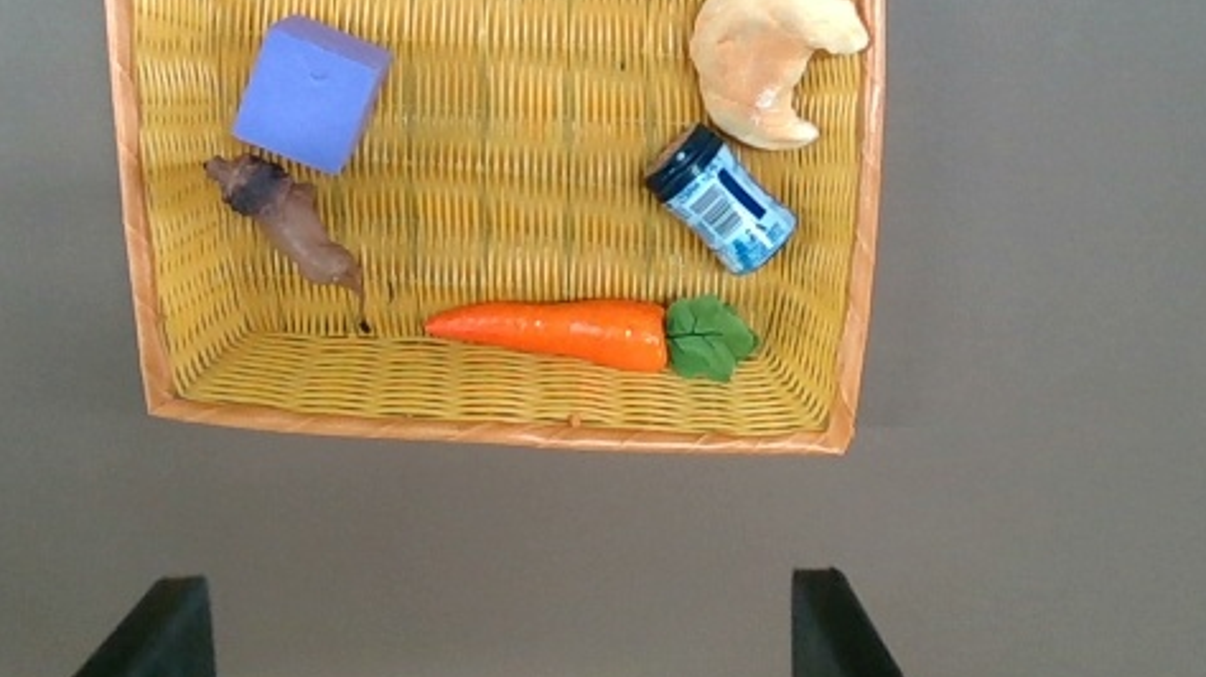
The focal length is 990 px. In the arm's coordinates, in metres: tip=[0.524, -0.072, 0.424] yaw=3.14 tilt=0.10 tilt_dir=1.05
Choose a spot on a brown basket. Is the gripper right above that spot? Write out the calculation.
Brown basket: pixel (533, 21)
Spot straight below the gripper: (581, 185)
Gap right in the image ≈ -0.025 m
Gap up in the image ≈ 0.093 m
Image right, in the arm's axes = (cos(yaw), sin(yaw)) = (cos(3.14), sin(3.14)) = (-1.000, 0.002)
Image up, in the arm's axes = (-sin(yaw), cos(yaw)) = (-0.002, -1.000)
Move = gap right × image right + gap up × image up = -0.025 × (-1.000, 0.002) + 0.093 × (-0.002, -1.000) = (0.025, -0.093) m
Target = tip + move = (0.524, -0.072) + (0.025, -0.093) = (0.549, -0.165) m
Length of the move = √(0.025² + (-0.093)²) = 0.096 m
Lined up (within 0.02 m)? 0.096 ≥ 0.02, so no
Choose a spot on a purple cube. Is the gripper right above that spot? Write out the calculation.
Purple cube: pixel (319, 77)
Spot straight below the gripper: (581, 185)
Gap right in the image ≈ -0.131 m
Gap up in the image ≈ 0.067 m
Image right, in the arm's axes = (cos(yaw), sin(yaw)) = (cos(3.14), sin(3.14)) = (-1.000, 0.002)
Image up, in the arm's axes = (-sin(yaw), cos(yaw)) = (-0.002, -1.000)
Move = gap right × image right + gap up × image up = -0.131 × (-1.000, 0.002) + 0.067 × (-0.002, -1.000) = (0.131, -0.067) m
Target = tip + move = (0.524, -0.072) + (0.131, -0.067) = (0.655, -0.139) m
Length of the move = √(0.131² + (-0.067)²) = 0.147 m
Lined up (within 0.02 m)? 0.147 ≥ 0.02, so no
